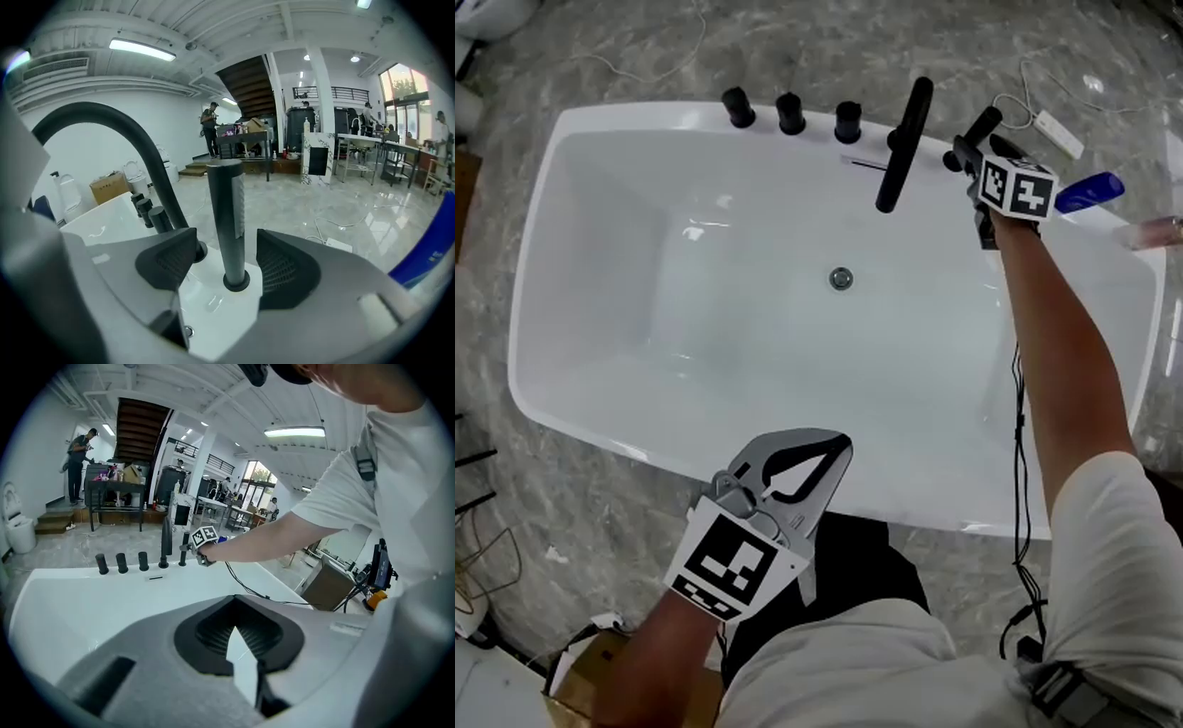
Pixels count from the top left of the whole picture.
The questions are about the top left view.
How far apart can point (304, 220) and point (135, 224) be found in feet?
4.209

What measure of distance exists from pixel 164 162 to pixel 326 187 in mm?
3509

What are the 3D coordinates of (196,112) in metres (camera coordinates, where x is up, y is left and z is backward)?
(2.461, 1.154, -3.604)

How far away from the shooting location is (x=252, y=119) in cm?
203.2

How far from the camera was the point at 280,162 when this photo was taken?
2052mm

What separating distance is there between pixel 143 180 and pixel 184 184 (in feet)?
2.847

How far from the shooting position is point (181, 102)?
9.723ft

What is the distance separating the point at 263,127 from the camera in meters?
2.058

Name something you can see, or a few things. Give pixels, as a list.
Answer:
- curved spout (107, 122)

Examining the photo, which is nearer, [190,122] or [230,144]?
[230,144]

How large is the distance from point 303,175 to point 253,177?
906mm

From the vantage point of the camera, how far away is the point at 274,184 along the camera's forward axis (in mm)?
1711

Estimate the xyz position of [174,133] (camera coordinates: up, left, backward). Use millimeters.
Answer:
(1365, 1626, -2942)

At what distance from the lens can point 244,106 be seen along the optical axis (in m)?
3.433

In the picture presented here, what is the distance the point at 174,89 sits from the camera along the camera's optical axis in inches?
98.13

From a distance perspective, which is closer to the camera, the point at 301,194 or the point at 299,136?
the point at 301,194

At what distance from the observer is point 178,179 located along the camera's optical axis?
8.595ft

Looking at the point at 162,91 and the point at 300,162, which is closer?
the point at 300,162
